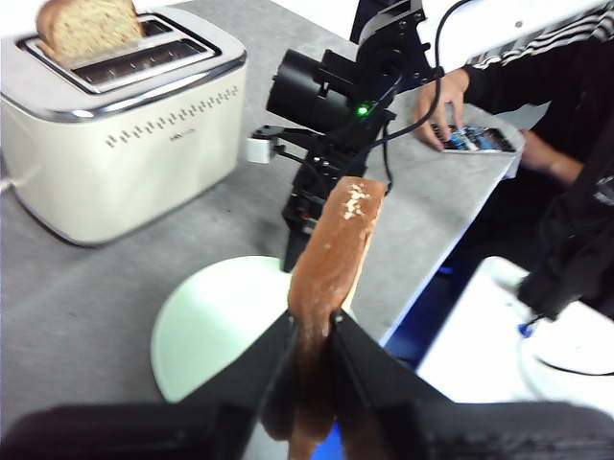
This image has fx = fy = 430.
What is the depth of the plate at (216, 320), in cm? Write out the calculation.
Physical size ≈ 16.8 cm
Opposite edges: (151, 365), (279, 265)
Apparent size = √((279 − 151)² + (365 − 265)²) = 162 px
Depth = focal length × physical size ÷ apparent size = 430 × 16.8 ÷ 162 = 44.6 cm
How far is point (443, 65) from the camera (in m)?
0.378
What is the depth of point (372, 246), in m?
0.581
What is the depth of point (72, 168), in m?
0.390
